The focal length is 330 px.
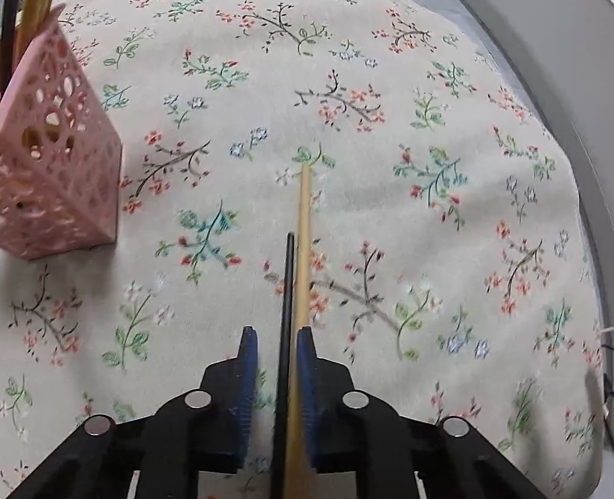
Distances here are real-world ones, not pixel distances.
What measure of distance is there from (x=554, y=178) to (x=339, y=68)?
0.170 m

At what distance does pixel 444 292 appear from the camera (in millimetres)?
160

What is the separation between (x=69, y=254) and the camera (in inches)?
5.69

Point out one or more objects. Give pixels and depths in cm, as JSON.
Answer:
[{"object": "thin black chopstick", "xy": [286, 314], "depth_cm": 14.8}, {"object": "table", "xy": [385, 71], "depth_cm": 20.4}, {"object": "pale wooden chopstick", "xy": [303, 240], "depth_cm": 15.9}, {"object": "pink perforated plastic holder", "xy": [30, 150], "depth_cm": 7.5}]

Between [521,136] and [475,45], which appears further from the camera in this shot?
[475,45]

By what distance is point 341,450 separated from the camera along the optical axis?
6.7 centimetres

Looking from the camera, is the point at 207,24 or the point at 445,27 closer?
the point at 207,24

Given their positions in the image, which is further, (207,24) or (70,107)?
(207,24)

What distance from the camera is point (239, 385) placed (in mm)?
86

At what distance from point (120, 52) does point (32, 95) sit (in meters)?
0.156

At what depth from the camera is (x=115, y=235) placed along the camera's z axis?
152 mm

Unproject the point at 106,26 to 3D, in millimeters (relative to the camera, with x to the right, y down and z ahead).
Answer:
(-165, -194, 190)

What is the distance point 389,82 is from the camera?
201 mm

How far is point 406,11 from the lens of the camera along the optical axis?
0.232m

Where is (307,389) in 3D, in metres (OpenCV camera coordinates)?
(0.001, 0.042, 0.093)

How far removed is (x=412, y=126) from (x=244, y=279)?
0.449 ft

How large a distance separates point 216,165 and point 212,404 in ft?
0.428

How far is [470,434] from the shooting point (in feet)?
0.211
